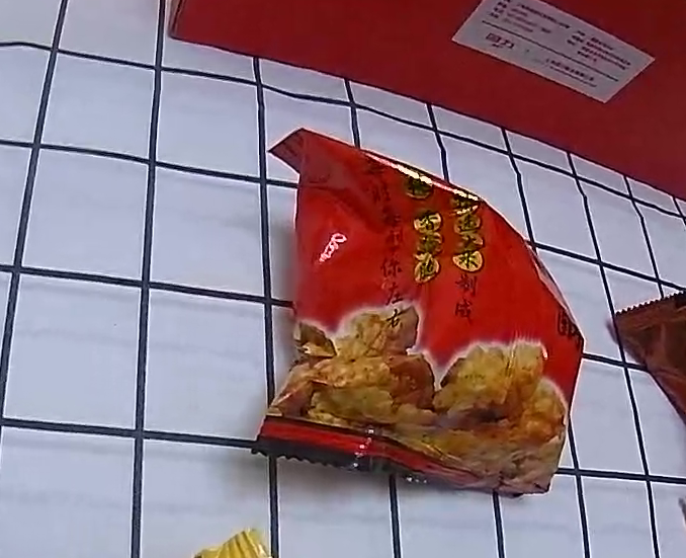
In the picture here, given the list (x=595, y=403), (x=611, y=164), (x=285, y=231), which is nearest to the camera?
(x=285, y=231)

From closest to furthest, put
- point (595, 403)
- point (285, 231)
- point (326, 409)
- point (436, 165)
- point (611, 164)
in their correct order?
point (326, 409) → point (285, 231) → point (595, 403) → point (436, 165) → point (611, 164)

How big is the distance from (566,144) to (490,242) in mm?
165

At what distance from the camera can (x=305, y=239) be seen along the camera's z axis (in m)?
0.22

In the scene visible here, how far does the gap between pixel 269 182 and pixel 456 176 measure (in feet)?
0.27

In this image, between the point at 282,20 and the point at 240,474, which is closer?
the point at 240,474

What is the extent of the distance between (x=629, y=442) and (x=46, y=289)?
0.21 metres

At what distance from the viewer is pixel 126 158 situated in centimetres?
23.9

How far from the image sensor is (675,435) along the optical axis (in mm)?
287

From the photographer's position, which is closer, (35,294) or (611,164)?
(35,294)

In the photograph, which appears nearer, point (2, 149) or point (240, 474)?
point (240, 474)

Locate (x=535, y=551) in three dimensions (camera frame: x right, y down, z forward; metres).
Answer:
(0.065, 0.085, 0.229)

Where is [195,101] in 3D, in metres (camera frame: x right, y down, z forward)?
(-0.050, -0.065, 0.264)

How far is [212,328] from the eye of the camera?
0.22 m

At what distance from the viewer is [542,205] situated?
12.49 inches

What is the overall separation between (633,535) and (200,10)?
0.807ft

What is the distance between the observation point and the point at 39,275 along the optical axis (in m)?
0.20

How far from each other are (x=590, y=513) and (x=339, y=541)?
10.0 cm

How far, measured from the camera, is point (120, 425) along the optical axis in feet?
0.63

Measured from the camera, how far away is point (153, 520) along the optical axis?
0.18m

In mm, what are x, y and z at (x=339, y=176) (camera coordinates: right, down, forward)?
(0, -29, 214)

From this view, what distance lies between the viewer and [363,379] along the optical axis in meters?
0.18

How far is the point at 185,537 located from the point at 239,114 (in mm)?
152
